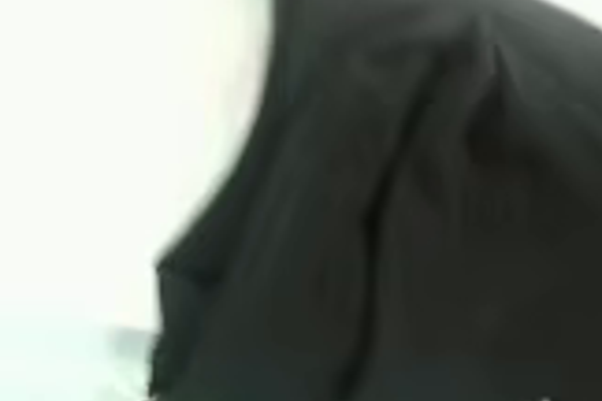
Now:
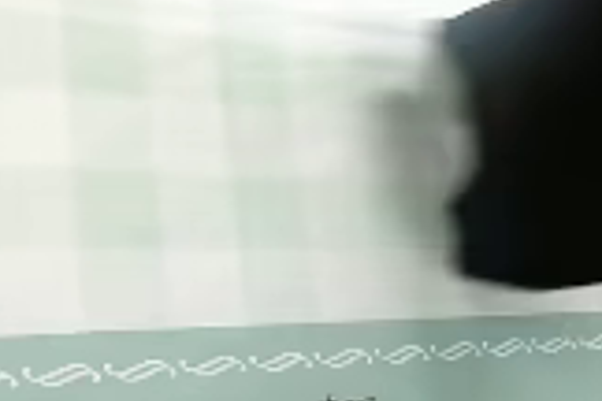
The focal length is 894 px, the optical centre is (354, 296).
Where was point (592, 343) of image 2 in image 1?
out of view
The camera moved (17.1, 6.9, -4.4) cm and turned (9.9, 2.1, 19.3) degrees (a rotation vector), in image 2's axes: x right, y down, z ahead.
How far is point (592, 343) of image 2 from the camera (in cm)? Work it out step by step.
In image 1: out of view, so can't triangulate
Depth by eye ≈ 52.5 cm
